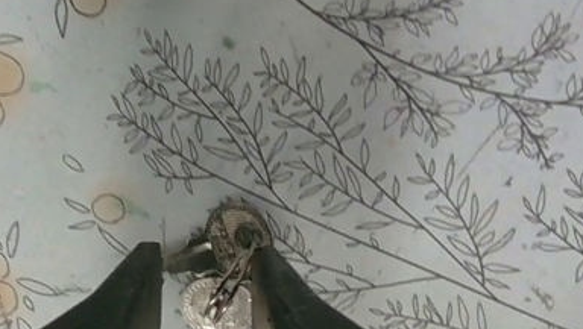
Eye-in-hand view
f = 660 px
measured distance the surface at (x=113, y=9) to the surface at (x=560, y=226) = 12.0 cm
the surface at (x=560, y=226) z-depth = 16.8 cm
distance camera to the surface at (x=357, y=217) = 16.6 cm
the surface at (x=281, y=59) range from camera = 15.6 cm
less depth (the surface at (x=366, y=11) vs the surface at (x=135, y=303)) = the surface at (x=135, y=303)
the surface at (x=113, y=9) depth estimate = 15.2 cm
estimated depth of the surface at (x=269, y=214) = 16.5 cm
